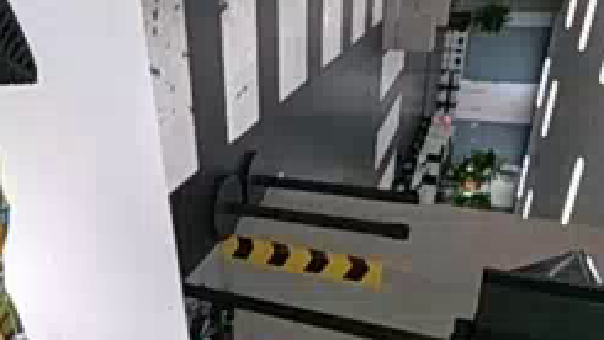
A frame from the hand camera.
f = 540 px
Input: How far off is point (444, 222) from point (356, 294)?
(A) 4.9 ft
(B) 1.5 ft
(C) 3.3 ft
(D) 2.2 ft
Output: (D)
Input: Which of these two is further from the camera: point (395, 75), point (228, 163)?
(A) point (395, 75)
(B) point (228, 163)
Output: (A)
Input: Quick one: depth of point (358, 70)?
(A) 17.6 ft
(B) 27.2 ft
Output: (A)
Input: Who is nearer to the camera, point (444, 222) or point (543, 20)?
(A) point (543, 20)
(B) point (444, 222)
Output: (B)
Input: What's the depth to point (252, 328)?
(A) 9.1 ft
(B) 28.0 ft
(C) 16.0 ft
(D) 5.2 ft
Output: (A)
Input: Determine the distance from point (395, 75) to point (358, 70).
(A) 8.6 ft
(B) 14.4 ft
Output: (A)
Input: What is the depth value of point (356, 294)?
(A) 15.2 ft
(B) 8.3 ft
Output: (B)
